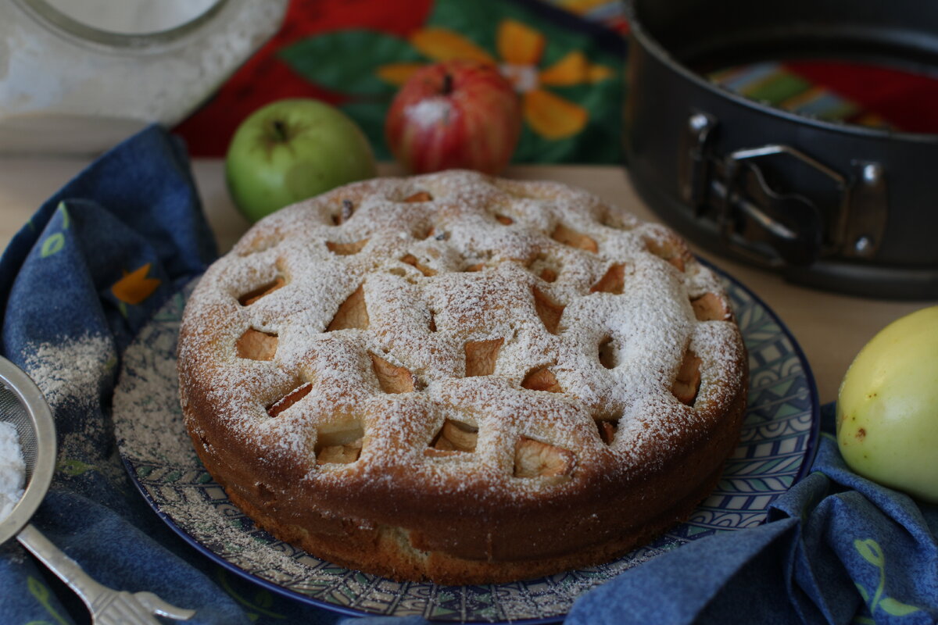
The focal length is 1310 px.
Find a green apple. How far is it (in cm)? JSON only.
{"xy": [292, 155], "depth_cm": 67.3}
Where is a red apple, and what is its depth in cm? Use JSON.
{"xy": [454, 119], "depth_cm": 72.3}
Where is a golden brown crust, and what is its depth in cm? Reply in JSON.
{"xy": [465, 374], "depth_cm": 52.7}
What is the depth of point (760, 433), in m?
0.562
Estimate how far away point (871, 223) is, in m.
0.618
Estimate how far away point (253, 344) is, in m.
0.545
